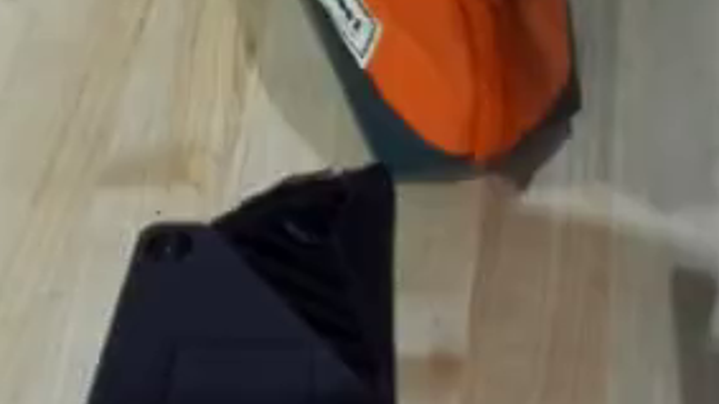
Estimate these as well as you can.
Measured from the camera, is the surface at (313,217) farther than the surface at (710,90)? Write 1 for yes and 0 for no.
0
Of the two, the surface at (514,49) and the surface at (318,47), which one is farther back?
The surface at (318,47).
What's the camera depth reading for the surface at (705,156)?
32.9 cm.
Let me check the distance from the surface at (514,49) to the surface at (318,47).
10.5 cm.
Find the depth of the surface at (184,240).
17.3 cm.
